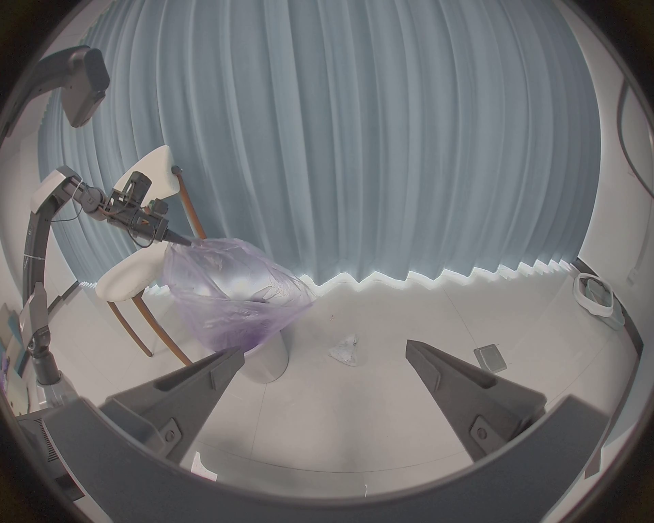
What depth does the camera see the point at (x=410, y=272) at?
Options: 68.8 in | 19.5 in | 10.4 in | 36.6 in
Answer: 36.6 in
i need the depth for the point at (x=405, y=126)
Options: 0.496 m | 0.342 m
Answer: 0.496 m
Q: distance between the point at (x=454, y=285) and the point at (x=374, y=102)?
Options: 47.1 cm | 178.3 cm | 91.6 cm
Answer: 91.6 cm
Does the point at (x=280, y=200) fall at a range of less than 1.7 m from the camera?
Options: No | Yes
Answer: Yes
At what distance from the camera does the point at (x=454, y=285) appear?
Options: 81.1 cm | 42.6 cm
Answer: 81.1 cm
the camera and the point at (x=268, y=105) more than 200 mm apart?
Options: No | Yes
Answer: Yes
